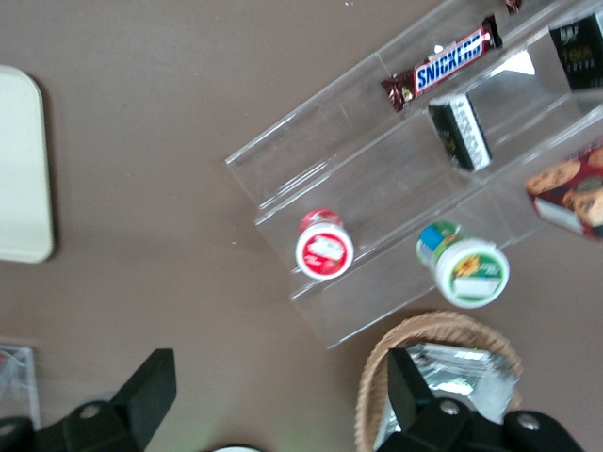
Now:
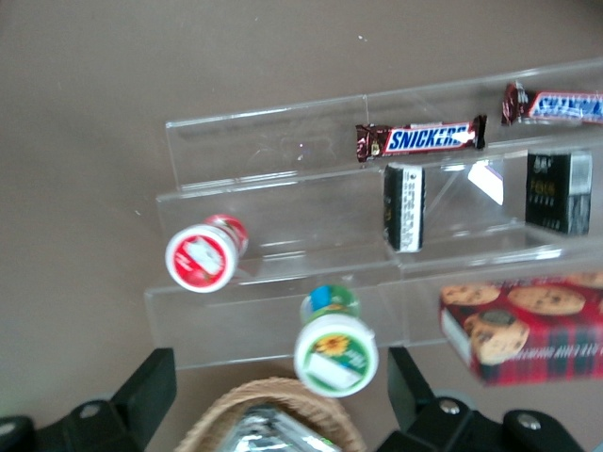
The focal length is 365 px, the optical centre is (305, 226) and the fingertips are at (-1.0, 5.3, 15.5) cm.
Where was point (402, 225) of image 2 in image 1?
[468, 148]
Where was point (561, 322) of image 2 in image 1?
out of view
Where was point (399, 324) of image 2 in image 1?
[501, 228]
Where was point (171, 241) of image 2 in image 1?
[297, 249]
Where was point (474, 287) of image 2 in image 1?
[554, 169]
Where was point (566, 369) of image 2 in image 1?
out of view
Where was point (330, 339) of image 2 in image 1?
[463, 263]
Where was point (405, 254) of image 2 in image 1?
[481, 171]
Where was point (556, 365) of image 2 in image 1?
out of view
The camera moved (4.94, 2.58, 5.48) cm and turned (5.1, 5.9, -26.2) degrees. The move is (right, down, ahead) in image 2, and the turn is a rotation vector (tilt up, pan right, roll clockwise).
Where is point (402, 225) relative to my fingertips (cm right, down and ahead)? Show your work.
Same point in image 1: (468, 148)
Lens distortion: small
Without the rotation = (468, 148) rotated by (-5.1, -5.9, 26.2) degrees = (435, 250)
Disparity in x = 435 - 402 = 33 px
Pixels from centre = 435 - 305 = 130 px
Depth = (focal length · move right - pixels from centre · move ahead) / disparity = (365 · 4.94 - 130 · 5.48) / 33 = (1803.1 - 712.4) / 33 = 1090.7 / 33 = 33.1 cm
Right of the camera = (x - centre x) · depth / focal length = (402 - 305) · 33.1 / 365 = 8.8 cm
Down from the camera = (y - centre y) · depth / focal length = (225 - 226) · 33.1 / 365 = -0.1 cm
From the fingertips = (right, down, depth) - fingertips = (8.8, -0.1, 33.1) - (-1.0, 5.3, 15.5) = (9.8, -5.4, 17.6) cm
Between the fingers? no
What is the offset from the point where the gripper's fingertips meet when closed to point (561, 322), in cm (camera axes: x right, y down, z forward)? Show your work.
Same point in image 1: out of view, so can't triangulate
Estimated depth ≈ 24.1 cm
Right of the camera ≈ 17.1 cm
Down from the camera ≈ 6.4 cm
From the fingertips = (right, down, depth) - fingertips = (17.1, 6.4, 24.1) - (-1.0, 5.3, 15.5) = (18.1, 1.1, 8.6) cm
Between the fingers? no
